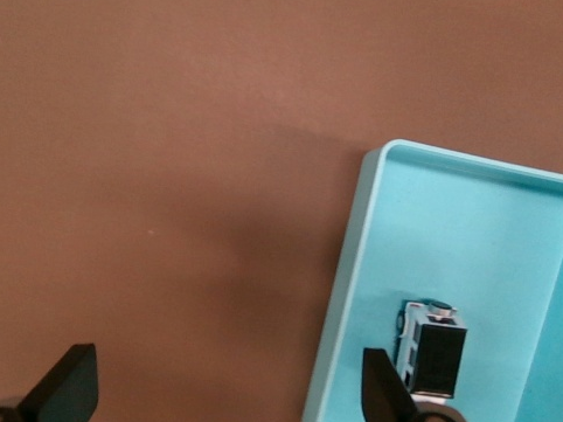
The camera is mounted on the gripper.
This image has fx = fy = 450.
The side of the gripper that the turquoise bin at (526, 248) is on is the right.
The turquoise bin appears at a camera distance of 46 centimetres.
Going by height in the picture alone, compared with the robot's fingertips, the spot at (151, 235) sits higher.
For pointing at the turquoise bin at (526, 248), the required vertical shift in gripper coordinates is down.
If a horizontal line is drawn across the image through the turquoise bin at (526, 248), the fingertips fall below it.
